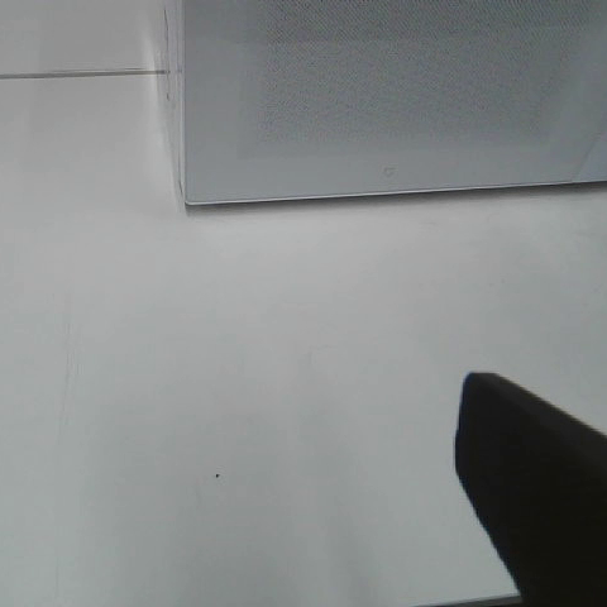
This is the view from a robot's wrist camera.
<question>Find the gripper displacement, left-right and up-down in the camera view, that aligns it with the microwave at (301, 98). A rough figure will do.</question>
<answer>71 mm right / 31 mm up</answer>
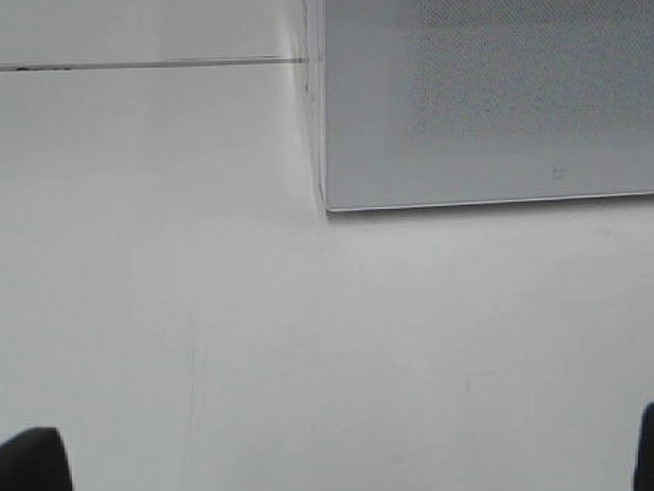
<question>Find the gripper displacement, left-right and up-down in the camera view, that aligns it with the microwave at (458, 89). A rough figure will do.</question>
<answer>71 mm right / 31 mm up</answer>
